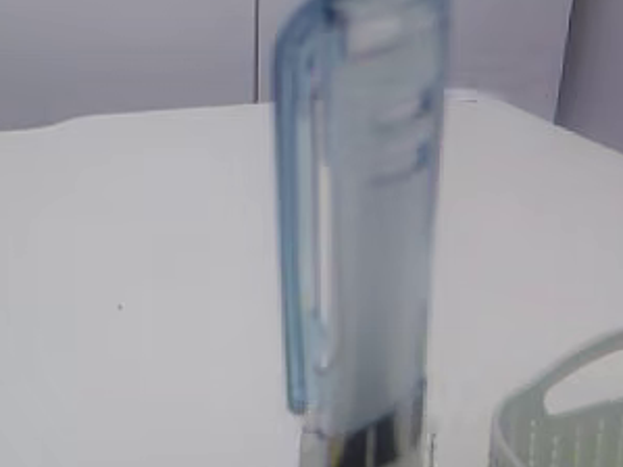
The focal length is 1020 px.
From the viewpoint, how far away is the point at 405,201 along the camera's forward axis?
0.306ft

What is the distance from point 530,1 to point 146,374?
82.4 centimetres

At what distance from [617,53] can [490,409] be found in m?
0.806

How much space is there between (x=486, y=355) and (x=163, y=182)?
11.99 inches

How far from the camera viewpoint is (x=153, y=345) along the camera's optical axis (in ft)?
1.707

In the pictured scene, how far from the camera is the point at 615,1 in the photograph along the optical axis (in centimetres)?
117.2

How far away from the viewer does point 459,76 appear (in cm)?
117.3

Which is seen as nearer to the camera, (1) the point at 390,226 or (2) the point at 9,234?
(1) the point at 390,226

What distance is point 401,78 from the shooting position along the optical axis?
0.295 ft

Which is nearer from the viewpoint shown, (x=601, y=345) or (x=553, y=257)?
(x=601, y=345)

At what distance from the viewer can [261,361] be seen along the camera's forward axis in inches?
20.09

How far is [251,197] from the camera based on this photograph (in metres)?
0.723

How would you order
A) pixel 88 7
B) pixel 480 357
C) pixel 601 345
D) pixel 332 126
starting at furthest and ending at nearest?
pixel 88 7, pixel 480 357, pixel 601 345, pixel 332 126

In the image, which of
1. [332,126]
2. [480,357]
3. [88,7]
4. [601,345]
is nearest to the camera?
[332,126]

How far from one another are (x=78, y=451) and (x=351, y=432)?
1.164ft

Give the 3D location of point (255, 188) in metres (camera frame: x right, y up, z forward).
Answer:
(-0.040, 0.032, 0.741)

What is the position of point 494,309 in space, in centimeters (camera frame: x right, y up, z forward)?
(10.5, -4.3, 57.9)

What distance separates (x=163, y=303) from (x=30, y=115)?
487 millimetres

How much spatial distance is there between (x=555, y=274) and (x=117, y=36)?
538mm

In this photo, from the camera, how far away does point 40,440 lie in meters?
0.439

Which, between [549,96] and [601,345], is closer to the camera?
[601,345]

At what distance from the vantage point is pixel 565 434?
0.332 meters

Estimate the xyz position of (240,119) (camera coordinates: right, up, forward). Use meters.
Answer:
(-0.061, 0.097, 0.895)
